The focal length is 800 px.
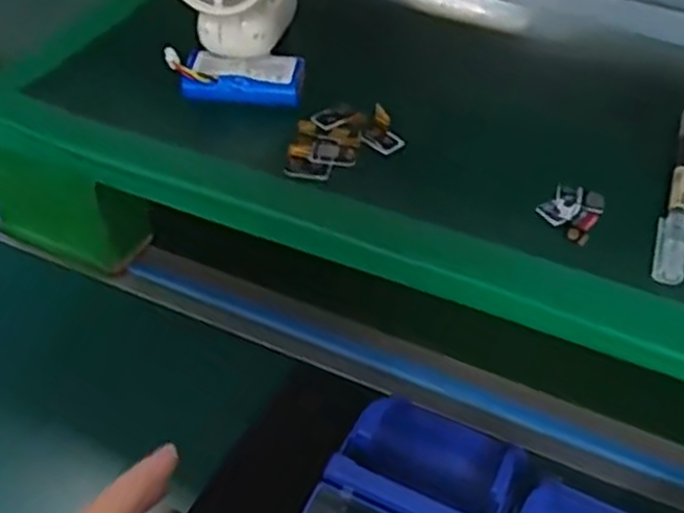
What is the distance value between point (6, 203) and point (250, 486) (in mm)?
237

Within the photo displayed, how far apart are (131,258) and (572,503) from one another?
312 mm

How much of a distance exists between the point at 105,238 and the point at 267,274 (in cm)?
11.1

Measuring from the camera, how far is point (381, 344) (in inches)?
22.40

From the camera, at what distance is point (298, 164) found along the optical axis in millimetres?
430

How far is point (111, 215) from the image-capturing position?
0.494 metres

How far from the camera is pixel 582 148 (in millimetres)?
677

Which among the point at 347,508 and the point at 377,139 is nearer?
the point at 347,508

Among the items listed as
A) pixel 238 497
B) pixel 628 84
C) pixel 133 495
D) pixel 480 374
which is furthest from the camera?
pixel 628 84

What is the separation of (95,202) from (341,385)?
18.1 cm

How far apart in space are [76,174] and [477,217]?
36.2 centimetres

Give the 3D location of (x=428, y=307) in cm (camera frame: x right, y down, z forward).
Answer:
(6.0, 3.5, 55.5)

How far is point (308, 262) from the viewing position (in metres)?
0.551

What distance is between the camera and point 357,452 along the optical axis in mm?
363

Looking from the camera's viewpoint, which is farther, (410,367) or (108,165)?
(410,367)

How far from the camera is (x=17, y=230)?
52.1cm

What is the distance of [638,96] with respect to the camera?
64.7cm

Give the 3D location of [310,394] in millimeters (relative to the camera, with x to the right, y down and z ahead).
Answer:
(-18, 77, 446)

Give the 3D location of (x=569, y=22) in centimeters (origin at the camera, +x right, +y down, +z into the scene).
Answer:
(15.9, -16.4, 54.8)

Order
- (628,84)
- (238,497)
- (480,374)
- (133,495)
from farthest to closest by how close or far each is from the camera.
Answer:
(628,84) > (480,374) > (238,497) > (133,495)

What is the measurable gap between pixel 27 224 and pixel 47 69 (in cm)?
9.7

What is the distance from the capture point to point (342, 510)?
0.348 m

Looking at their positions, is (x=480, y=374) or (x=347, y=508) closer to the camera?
(x=347, y=508)
